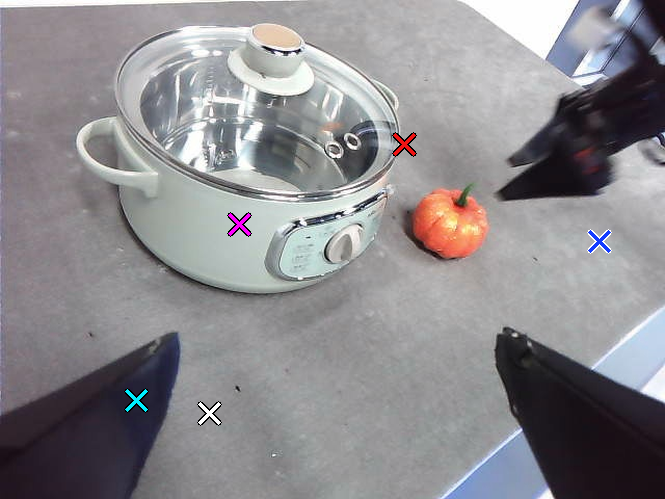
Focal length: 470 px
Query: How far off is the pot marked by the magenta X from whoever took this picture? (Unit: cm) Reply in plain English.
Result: The pot marked by the magenta X appears at a camera distance of 34.8 cm.
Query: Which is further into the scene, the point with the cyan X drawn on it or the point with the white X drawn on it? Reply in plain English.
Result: When the point with the cyan X drawn on it and the point with the white X drawn on it are compared by camera distance, the farther is the point with the white X drawn on it.
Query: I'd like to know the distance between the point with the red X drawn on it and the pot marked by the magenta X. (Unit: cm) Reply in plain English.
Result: The estimated distance from the pot marked by the magenta X to the point with the red X drawn on it is 38.6 cm.
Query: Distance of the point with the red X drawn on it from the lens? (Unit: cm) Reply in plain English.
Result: From the viewpoint of this photo, the point with the red X drawn on it is 67.1 cm away.
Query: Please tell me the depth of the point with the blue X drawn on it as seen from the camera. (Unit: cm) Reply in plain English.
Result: Measured from the camera, the point with the blue X drawn on it is 63.1 cm away.
